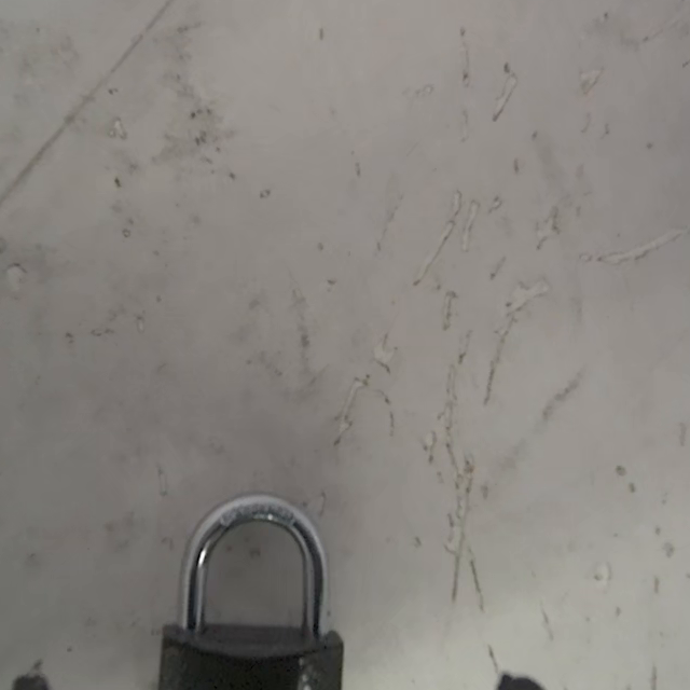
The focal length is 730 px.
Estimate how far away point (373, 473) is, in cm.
14.0
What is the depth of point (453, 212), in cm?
14.8
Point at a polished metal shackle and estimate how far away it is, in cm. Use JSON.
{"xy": [242, 511], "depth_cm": 13.7}
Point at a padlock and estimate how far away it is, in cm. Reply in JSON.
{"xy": [249, 681], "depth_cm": 12.2}
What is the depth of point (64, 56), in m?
0.144
